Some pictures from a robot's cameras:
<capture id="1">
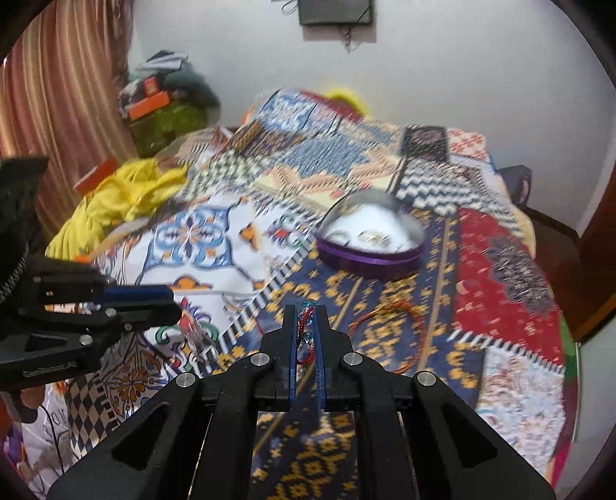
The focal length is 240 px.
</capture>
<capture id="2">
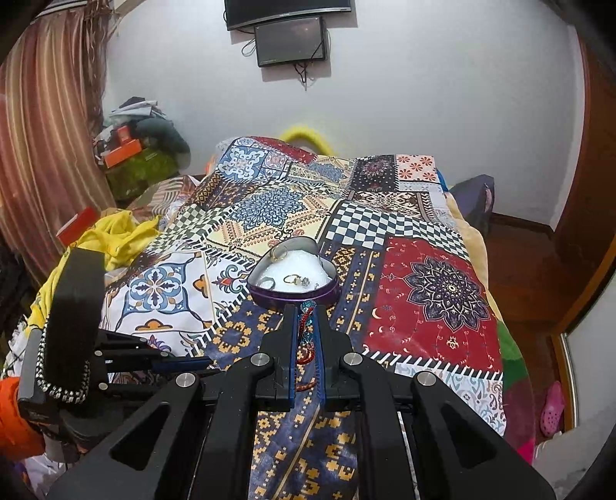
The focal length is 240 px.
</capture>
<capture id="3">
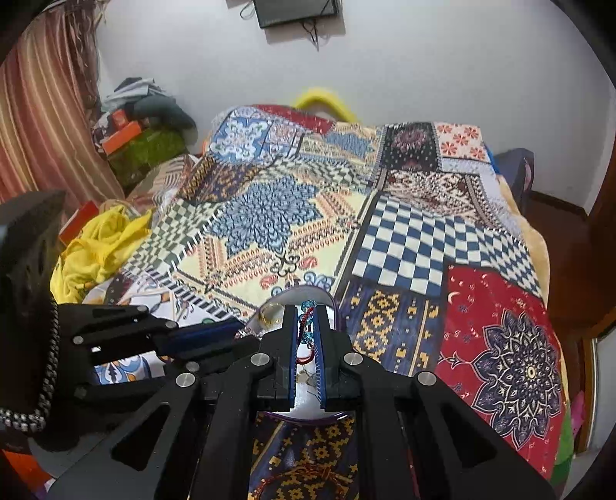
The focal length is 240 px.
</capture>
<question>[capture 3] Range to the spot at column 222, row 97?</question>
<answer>About 47.1 inches.</answer>
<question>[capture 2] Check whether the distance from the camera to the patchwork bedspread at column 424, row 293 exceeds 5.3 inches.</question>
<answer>Yes.</answer>
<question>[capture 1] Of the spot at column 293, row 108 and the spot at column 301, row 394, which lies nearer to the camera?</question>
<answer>The spot at column 301, row 394.</answer>
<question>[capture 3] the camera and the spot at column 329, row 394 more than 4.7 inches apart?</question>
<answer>No.</answer>
